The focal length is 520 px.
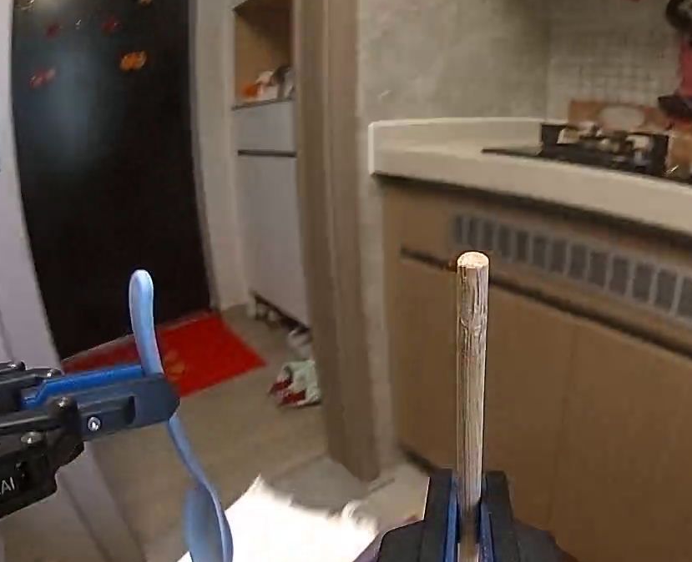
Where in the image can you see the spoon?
(187,451)

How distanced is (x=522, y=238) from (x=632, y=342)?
25.1 centimetres

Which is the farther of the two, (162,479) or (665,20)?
(162,479)

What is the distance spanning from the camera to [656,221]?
574mm

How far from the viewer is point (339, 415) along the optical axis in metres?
1.28

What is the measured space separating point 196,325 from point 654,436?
213.4cm

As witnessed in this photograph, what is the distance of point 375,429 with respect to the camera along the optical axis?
4.190ft

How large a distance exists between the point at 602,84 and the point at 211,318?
1977 millimetres

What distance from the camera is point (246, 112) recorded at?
80.77 inches

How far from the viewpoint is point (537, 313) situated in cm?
81.6

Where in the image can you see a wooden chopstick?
[471, 384]

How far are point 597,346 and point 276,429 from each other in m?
1.11

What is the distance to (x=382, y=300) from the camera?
46.87 inches

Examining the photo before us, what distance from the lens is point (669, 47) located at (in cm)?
97.9

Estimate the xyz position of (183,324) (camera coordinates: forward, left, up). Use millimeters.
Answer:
(2455, 813, -194)

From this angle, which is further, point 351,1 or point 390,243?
point 390,243

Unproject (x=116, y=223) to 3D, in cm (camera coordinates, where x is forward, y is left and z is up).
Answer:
(219.1, 106.4, 28.3)

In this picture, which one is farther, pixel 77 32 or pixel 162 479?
pixel 77 32

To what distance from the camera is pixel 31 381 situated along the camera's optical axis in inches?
7.27
